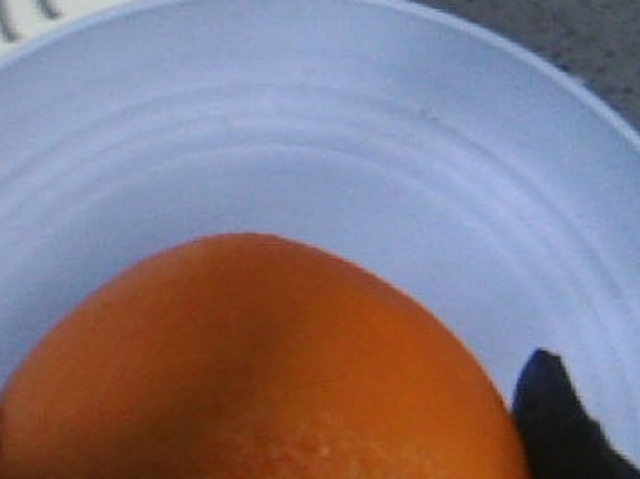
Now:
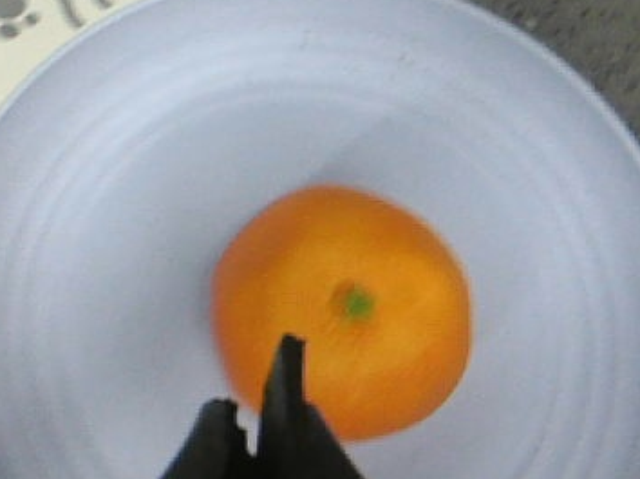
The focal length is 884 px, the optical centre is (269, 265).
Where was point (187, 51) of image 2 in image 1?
[153, 84]
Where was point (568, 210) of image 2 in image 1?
[626, 320]
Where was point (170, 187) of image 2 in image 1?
[121, 256]
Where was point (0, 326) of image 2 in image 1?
out of view
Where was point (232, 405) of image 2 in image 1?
on the gripper
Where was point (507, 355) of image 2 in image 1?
out of view
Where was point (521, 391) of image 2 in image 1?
out of view
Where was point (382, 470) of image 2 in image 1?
out of view
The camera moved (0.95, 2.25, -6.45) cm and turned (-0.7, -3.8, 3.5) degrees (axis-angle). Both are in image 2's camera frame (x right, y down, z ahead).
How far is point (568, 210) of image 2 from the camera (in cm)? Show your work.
In image 1: (626, 320)
Lens distortion: small
Without the rotation = (626, 320) rotated by (0.7, 3.8, -3.5) degrees = (698, 286)
Parallax in x = 698 − 568 = 130 px
Pixels from centre = 698 − 269 = 429 px
Depth = (focal length × move right − pixels from centre × move ahead) ÷ parallax = (884 × 0.95 − 429 × (-6.45)) ÷ 130 = (839.8 − (-2767.05)) ÷ 130 = 3606.85 ÷ 130 = 27.7 cm
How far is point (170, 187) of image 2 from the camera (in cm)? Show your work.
In image 1: (121, 256)
Lens distortion: small
Without the rotation = (121, 256) rotated by (0.7, 3.8, -3.5) degrees = (180, 253)
Parallax in y = 253 − 187 = 66 px
Pixels from centre = 253 − 265 = -12 px
Depth = (focal length × move down − pixels from centre × move ahead) ÷ parallax = (884 × 2.25 − (-12) × (-6.45)) ÷ 66 = (1989 − 77.4) ÷ 66 = 1911.6 ÷ 66 = 29.0 cm
